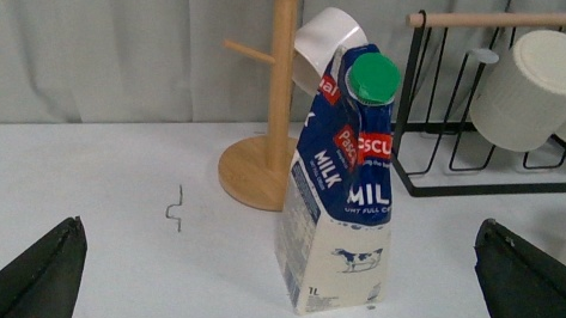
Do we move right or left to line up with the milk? That's right.
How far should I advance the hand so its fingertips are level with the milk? 173mm more.
